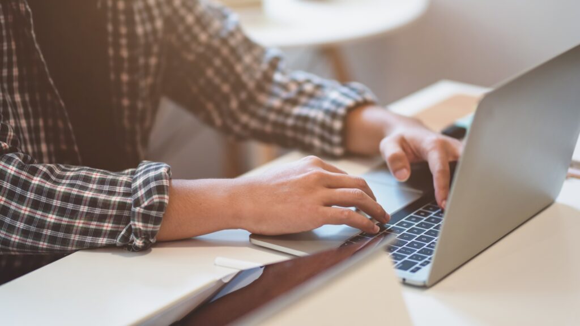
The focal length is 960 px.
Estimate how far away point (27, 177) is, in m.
1.126
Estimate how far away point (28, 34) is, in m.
1.285
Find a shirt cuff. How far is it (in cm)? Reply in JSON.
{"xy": [146, 206], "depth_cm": 111.4}
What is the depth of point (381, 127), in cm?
142.0
